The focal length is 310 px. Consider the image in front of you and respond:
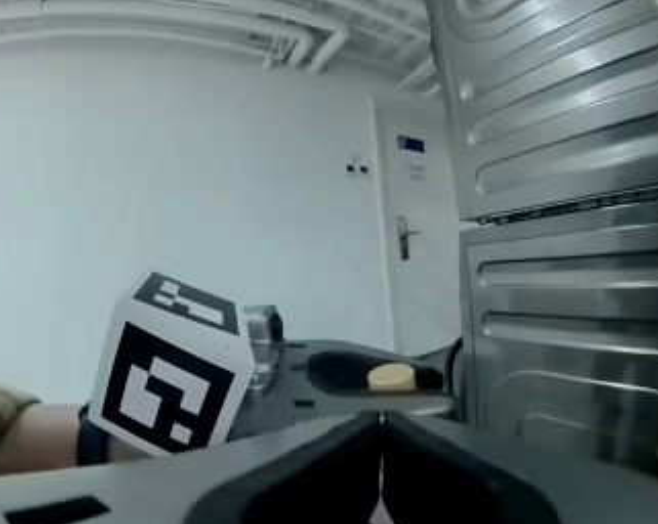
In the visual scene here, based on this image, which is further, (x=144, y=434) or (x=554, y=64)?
(x=554, y=64)

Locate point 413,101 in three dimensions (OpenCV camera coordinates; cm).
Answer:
(65.9, -134.5, 233.2)

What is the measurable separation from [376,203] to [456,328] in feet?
3.998

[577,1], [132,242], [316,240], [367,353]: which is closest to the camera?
[367,353]

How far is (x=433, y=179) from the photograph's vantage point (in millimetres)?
2358

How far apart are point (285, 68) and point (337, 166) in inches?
29.81

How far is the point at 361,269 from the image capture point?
2.049m

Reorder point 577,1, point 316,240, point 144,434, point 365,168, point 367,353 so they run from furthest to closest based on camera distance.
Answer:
point 365,168, point 316,240, point 577,1, point 367,353, point 144,434

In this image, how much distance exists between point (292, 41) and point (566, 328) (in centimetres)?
210.0

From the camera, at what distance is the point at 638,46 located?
22.9cm

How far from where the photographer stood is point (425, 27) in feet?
5.348

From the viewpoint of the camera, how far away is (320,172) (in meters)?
1.968

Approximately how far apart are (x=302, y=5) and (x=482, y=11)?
154.1 cm

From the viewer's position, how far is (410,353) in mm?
2174

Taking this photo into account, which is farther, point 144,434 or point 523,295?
point 523,295

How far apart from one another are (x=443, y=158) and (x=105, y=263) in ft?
8.098

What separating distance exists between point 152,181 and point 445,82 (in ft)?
5.122

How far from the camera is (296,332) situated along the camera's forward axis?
1.847 meters

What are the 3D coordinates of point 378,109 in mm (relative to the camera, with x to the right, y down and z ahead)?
(342, -1159, 2184)

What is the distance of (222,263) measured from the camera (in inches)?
67.03

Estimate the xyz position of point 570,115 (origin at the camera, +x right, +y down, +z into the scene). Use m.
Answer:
(0.340, -0.217, 0.337)

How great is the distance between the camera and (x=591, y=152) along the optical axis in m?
0.319
